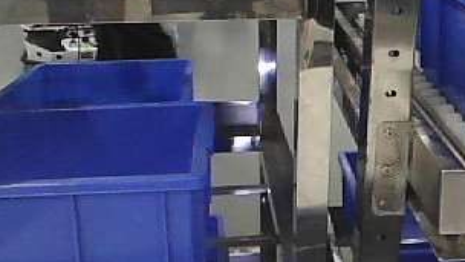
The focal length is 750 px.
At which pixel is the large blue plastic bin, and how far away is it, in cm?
(20, 212), 85.1 cm
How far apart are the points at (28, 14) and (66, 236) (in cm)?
26.2
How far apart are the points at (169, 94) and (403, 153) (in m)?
0.814
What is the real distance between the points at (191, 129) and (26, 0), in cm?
45.1
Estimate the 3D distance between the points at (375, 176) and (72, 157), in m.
0.516
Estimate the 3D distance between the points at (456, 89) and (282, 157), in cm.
57.4
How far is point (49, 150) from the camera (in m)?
1.165
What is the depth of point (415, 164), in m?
0.879
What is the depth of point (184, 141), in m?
1.172
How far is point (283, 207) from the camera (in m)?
1.250
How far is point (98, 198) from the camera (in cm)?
84.2
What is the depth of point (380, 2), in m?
0.797
